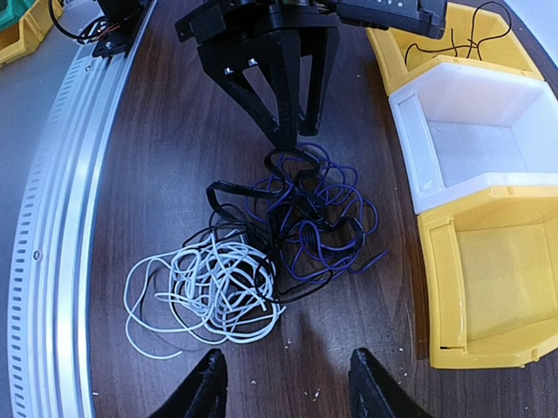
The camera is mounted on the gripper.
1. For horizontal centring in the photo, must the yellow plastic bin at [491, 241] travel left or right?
Left.
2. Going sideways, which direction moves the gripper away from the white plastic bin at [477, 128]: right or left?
Left.
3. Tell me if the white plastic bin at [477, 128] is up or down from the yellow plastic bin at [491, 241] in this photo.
Up.
